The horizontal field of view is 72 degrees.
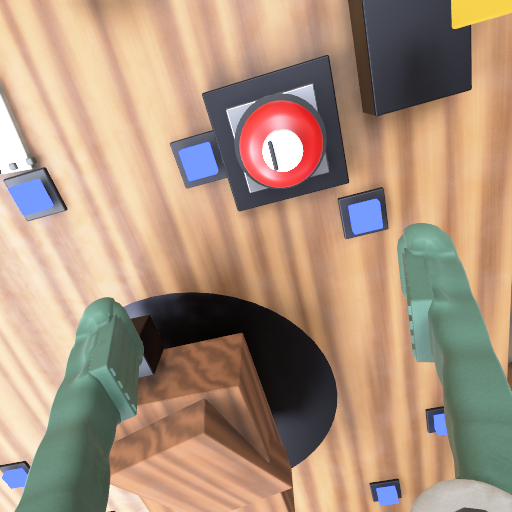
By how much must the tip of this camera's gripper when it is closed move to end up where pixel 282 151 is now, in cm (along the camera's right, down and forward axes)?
(2.1, -10.5, 17.4)

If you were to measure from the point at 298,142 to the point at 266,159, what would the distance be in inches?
1.23

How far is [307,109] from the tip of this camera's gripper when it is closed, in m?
0.26

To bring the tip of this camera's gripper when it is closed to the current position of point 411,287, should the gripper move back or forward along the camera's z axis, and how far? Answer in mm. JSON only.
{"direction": "back", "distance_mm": 39}

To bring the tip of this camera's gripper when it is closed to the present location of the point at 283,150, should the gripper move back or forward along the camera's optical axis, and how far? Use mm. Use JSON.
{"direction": "forward", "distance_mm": 174}

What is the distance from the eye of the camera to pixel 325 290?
0.49 meters

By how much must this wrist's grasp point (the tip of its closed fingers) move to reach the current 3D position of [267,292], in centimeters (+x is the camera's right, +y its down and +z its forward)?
(1.4, 3.6, 35.5)

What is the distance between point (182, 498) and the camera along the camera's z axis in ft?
1.40

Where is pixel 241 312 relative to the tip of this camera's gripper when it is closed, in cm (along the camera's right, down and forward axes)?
(-2.2, 6.6, 36.8)

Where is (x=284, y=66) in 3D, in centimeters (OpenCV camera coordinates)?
(3.0, -19.7, 36.9)

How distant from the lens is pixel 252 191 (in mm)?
390

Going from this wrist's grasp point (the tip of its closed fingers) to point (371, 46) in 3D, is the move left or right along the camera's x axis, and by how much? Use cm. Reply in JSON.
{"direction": "right", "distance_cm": 10.2}

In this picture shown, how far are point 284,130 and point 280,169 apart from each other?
33mm

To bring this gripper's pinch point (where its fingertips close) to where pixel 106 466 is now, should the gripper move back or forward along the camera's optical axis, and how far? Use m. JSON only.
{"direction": "back", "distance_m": 0.046}

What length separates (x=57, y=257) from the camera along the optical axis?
470 mm

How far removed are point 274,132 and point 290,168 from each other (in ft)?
0.11

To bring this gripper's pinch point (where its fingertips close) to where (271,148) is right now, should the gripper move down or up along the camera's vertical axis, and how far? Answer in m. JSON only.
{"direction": "up", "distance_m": 0.106}

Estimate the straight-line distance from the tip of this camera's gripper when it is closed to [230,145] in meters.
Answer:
0.28

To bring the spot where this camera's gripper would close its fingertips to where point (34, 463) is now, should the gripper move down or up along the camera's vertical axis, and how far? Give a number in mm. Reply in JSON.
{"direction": "down", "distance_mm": 32}

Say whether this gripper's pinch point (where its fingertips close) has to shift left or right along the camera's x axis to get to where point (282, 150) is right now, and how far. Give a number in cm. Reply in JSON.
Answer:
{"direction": "right", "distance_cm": 2.1}
